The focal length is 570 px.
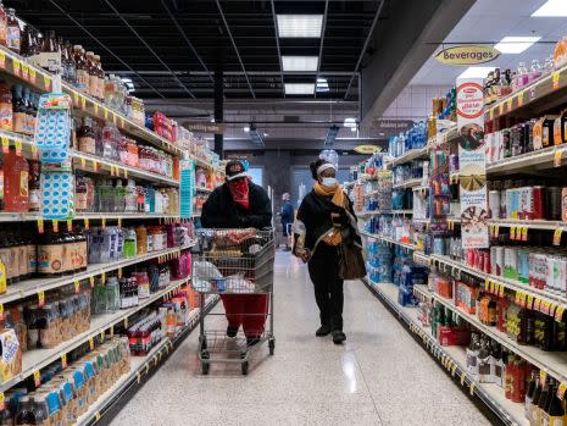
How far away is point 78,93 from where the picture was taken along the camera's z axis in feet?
11.4

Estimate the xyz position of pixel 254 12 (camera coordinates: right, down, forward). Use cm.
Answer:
(-50, -345, 985)

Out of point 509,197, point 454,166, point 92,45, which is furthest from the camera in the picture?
point 92,45

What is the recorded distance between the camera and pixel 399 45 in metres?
9.53

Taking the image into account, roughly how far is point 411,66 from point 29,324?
7507 millimetres

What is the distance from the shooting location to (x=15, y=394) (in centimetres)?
283

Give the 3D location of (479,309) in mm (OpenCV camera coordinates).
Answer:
(1404, 689, 4084)

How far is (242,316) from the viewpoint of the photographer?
17.6 ft

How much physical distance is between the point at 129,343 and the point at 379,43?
9.13 meters

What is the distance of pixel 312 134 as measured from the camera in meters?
22.6

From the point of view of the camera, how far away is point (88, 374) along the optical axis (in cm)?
342

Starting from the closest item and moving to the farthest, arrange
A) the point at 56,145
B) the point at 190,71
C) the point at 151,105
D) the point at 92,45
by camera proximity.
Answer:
the point at 56,145, the point at 92,45, the point at 190,71, the point at 151,105

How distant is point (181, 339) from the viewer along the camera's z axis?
597 cm

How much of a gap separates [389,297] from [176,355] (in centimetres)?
329

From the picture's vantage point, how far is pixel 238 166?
5363 mm

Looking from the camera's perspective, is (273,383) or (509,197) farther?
(273,383)

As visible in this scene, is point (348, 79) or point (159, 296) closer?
point (159, 296)

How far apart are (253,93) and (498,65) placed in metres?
8.07

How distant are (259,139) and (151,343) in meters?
16.6

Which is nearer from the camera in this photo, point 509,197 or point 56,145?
point 56,145

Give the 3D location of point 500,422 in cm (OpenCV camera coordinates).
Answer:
(134, 129, 352)

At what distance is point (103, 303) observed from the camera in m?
4.40

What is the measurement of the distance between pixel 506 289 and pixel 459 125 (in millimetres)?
1169
